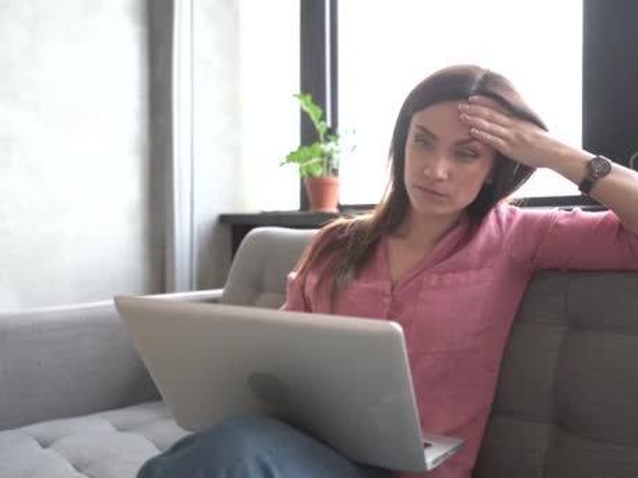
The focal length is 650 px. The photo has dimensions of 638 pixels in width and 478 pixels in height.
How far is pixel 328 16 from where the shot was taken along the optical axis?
257 cm

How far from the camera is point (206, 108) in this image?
2511 mm

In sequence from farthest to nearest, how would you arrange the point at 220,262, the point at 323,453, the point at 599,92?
the point at 220,262, the point at 599,92, the point at 323,453

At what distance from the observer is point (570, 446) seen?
95 centimetres

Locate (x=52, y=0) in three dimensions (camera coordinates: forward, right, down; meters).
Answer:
(2.23, -0.91, -0.81)

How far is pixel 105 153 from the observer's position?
236 cm

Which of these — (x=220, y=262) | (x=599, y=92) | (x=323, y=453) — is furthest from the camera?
(x=220, y=262)

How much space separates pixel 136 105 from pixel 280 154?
0.63 metres

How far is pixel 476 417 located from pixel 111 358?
883 mm

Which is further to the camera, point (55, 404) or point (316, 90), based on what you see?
point (316, 90)

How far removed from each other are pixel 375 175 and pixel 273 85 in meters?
0.64

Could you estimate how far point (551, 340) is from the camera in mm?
1015

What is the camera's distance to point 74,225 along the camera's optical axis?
2.28 meters

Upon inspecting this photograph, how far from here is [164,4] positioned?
244 cm

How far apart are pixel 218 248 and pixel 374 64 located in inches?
36.4

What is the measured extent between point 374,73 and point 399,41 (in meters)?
0.16

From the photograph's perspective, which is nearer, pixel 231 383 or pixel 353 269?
pixel 231 383

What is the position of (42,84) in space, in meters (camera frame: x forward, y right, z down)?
(2.19, -0.92, -0.52)

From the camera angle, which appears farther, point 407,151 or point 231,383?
point 407,151

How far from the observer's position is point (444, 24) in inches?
84.3

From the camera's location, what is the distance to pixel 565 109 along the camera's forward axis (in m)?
1.81

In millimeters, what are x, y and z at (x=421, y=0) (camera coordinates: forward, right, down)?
(2227, 354, -821)

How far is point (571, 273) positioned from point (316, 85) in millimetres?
1751
